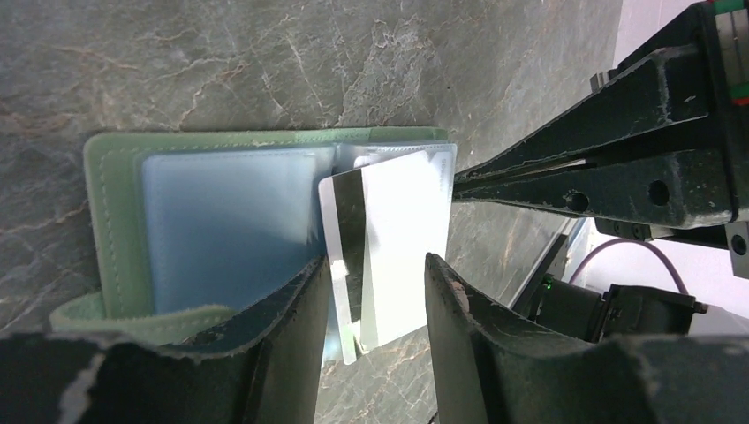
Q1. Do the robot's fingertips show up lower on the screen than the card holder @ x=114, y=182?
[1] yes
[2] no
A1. [1] yes

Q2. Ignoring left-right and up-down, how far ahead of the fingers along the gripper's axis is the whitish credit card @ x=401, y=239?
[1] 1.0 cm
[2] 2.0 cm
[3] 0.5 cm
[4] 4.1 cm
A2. [2] 2.0 cm

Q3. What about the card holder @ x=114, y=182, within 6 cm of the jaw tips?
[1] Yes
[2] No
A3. [2] No

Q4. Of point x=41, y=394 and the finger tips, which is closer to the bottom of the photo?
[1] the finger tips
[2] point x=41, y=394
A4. [2] point x=41, y=394

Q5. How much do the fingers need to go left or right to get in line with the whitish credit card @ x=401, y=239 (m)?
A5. 0.012 m to the right

